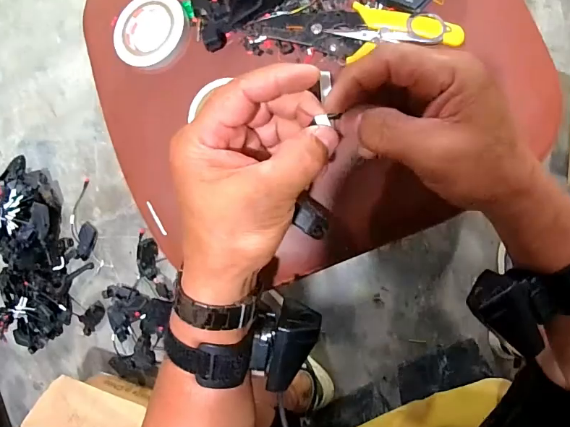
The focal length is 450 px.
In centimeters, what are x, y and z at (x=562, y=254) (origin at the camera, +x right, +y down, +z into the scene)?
(16.6, 2.8, 23.0)

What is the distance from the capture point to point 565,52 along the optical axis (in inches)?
27.51

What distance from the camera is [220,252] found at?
23.9 centimetres

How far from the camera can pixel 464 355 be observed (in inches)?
28.74

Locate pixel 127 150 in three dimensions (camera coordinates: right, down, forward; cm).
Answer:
(-14.5, -5.6, 38.7)

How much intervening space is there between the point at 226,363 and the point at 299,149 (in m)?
0.144

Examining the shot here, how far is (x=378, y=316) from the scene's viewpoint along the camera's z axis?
2.614 ft

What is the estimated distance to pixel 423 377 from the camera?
2.314ft

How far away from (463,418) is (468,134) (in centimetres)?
44.8

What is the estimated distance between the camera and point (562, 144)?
0.705 m

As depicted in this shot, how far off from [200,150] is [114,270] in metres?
0.755

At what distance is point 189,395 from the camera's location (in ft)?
0.925

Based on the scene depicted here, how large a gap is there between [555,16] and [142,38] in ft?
2.510

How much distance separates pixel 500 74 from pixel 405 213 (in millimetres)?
136

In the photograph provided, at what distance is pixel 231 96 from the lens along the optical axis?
0.228 meters

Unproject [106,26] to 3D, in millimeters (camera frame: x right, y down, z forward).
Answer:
(-177, -178, 380)

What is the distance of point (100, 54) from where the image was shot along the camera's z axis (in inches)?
15.14
